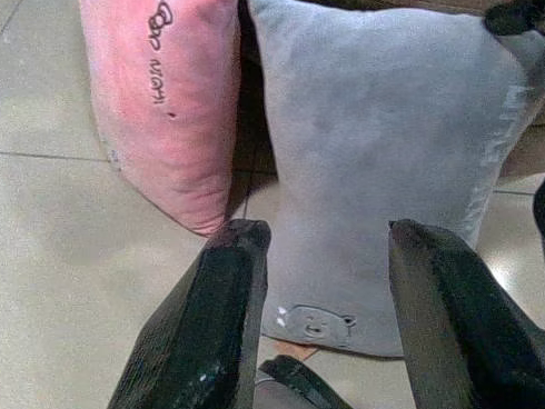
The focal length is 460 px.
Measured in 3D, the distance from the point at column 229, row 352 to the point at column 95, row 303 is 24.3 in.
The camera depth at the point at column 229, row 352 is 2.4 in.
The camera sees the point at column 335, row 113 at a depth of 14.3 in.
The point at column 165, row 118 lies at roughly 19.7 in from the camera.
Comparing the point at column 414, row 82 and the point at column 95, row 303, the smaller distance from the camera belongs to the point at column 414, row 82.
